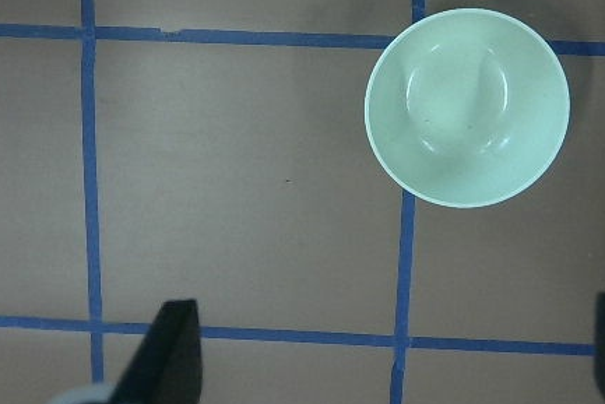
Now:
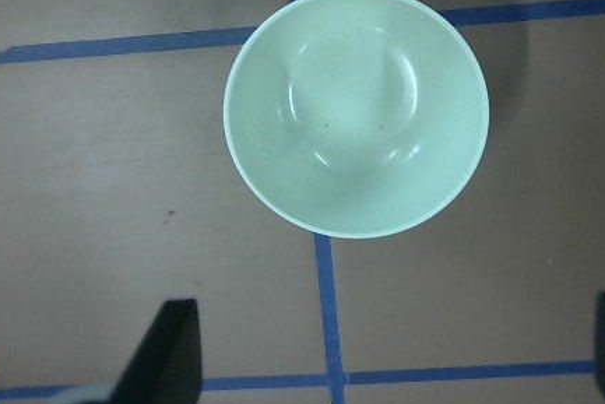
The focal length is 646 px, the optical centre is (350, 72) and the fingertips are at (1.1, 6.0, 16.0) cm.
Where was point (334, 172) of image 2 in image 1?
[436, 154]
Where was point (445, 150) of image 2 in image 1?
[526, 146]
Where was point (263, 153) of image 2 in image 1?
[383, 134]
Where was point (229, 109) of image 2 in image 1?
[370, 95]
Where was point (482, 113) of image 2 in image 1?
[562, 120]
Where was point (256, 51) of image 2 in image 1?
[393, 52]
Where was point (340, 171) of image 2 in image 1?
[440, 154]
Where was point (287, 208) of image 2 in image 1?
[401, 177]
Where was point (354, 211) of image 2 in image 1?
[450, 186]
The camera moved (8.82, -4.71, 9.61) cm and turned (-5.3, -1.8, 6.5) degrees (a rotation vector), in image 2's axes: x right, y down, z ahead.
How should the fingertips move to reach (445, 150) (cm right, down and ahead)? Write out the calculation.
In image 1: (526, 146)
Lens distortion: small
Corrected for the turn = (526, 146) rotated by (5.3, 1.8, -6.5) degrees = (551, 65)
Shift in x = 551 - 445 = 106 px
Pixels from centre = 551 - 350 = 201 px
Depth = (focal length * move right - pixels from centre * move ahead) / shift = (646 * 8.82 - 201 * 9.61) / 106 = (5697.72 - 1931.61) / 106 = 3766.11 / 106 = 35.5 cm
Right of the camera = (x - centre x) * depth / focal length = (445 - 350) * 35.5 / 646 = 5.2 cm
Down from the camera = (y - centre y) * depth / focal length = (150 - 72) * 35.5 / 646 = 4.3 cm
From the fingertips = (right, down, depth) - fingertips = (5.2, 4.3, 35.5) - (1.1, 6.0, 16.0) = (4.1, -1.7, 19.5) cm
Would the fingertips close on that exact spot? no
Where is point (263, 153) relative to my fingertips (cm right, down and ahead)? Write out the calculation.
In image 1: (383, 134)
Lens distortion: small
Corrected for the turn = (383, 134) rotated by (5.3, 1.8, -6.5) degrees = (407, 69)
Shift in x = 407 - 263 = 144 px
Pixels from centre = 407 - 350 = 57 px
Depth = (focal length * move right - pixels from centre * move ahead) / shift = (646 * 8.82 - 57 * 9.61) / 144 = (5697.72 - 547.77) / 144 = 5149.95 / 144 = 35.8 cm
Right of the camera = (x - centre x) * depth / focal length = (263 - 350) * 35.8 / 646 = -4.8 cm
Down from the camera = (y - centre y) * depth / focal length = (153 - 72) * 35.8 / 646 = 4.5 cm
From the fingertips = (right, down, depth) - fingertips = (-4.8, 4.5, 35.8) - (1.1, 6.0, 16.0) = (-5.9, -1.5, 19.8) cm
Would the fingertips close on that exact spot? no
